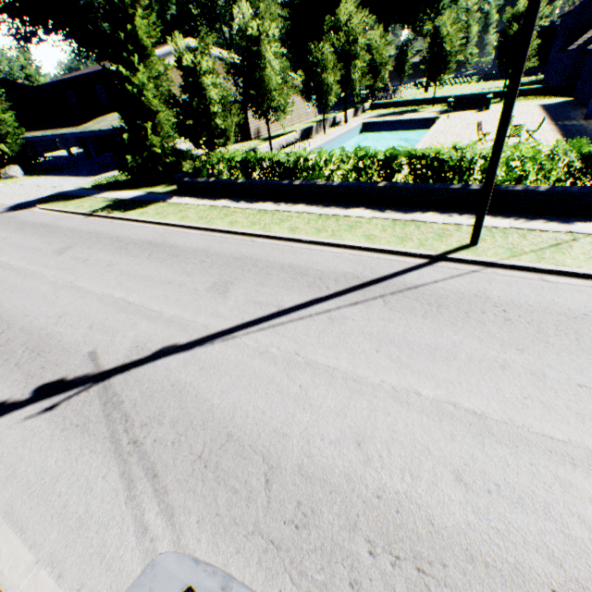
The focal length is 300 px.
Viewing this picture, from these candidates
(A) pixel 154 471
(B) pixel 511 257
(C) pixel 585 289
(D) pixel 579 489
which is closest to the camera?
(D) pixel 579 489

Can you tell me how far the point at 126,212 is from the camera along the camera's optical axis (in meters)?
14.3

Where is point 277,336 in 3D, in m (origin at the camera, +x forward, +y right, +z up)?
(6.14, -0.37, -0.83)

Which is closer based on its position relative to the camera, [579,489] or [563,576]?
[563,576]

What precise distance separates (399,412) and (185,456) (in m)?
3.23

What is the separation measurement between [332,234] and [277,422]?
649cm

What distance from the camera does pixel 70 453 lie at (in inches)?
181

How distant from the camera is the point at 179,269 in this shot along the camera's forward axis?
9.05 m

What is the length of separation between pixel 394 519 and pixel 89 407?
518cm

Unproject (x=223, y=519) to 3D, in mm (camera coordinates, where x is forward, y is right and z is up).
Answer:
(3635, -892, -2743)

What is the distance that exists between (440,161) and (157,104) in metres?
16.6

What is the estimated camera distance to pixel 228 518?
3.63 meters

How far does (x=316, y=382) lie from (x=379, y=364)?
1163 millimetres

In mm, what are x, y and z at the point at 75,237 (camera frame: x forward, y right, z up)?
(12570, -9369, 2494)

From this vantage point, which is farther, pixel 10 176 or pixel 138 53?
pixel 10 176

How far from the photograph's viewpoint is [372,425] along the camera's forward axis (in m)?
4.35

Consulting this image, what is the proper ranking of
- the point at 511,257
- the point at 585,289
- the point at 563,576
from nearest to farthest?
the point at 563,576 → the point at 585,289 → the point at 511,257

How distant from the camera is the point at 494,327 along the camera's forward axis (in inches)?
221

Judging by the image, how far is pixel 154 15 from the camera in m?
16.5

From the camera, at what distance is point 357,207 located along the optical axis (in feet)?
36.7

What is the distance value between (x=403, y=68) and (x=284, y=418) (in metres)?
72.5

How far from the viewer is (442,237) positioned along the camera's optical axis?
851 cm
